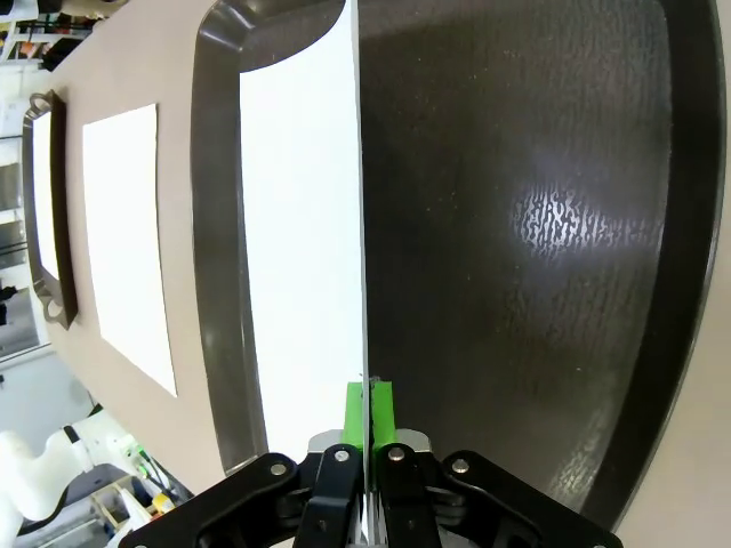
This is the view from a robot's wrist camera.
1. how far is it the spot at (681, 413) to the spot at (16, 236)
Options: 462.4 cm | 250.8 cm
462.4 cm
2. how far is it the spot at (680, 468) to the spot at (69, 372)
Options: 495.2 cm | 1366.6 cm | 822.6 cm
495.2 cm
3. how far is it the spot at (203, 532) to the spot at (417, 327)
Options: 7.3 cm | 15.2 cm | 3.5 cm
15.2 cm
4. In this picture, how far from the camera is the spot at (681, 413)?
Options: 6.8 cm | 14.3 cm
14.3 cm
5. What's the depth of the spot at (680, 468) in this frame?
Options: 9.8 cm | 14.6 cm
14.6 cm
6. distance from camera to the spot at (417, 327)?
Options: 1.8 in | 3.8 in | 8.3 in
8.3 in
